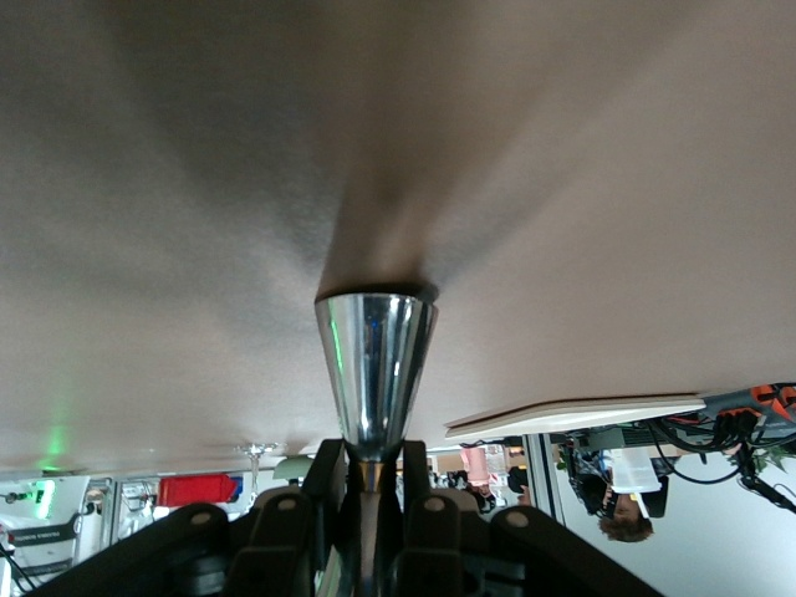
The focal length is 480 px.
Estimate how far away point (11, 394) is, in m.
0.26
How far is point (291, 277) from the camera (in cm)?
13.8
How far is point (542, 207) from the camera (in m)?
0.11
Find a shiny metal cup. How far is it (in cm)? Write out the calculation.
Location: (374, 335)
Edge pixels: (376, 294), (376, 462)
Size in the image = 462 - 294 = 168 px
Physical size ≈ 4.8 cm
Distance = focal length · physical size / size in the image = 480 · 4.8 / 168 = 13.7 cm
